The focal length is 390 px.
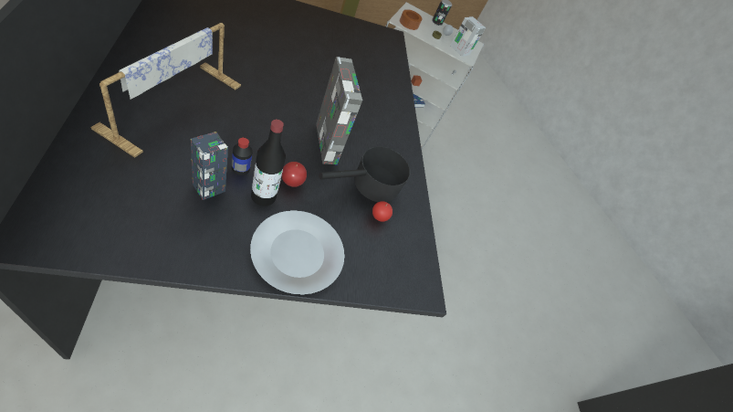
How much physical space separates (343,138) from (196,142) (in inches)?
17.86

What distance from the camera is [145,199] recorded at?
105.1cm

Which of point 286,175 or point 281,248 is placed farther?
point 286,175

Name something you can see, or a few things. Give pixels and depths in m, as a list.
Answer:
- plate (297, 252): 1.104 m
- box (209, 164): 1.006 m
- bottle (268, 167): 1.026 m

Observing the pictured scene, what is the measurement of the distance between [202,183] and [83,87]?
0.546 meters

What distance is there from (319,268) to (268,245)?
15.5 cm

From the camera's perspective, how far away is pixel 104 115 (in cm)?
116.5

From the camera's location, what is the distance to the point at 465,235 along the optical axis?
243.9 cm

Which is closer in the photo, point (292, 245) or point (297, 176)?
point (292, 245)

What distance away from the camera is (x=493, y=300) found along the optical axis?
2.222 metres

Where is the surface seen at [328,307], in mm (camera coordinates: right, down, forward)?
(-187, 489, 1878)

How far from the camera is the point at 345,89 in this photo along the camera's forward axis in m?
1.139

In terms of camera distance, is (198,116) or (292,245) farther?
(198,116)

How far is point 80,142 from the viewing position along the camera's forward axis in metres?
1.088

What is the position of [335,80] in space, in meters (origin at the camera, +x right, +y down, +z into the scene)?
(-0.098, -0.390, 1.218)

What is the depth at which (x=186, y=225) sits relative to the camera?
1048 mm

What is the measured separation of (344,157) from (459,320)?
46.43 inches

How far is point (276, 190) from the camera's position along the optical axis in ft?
3.705
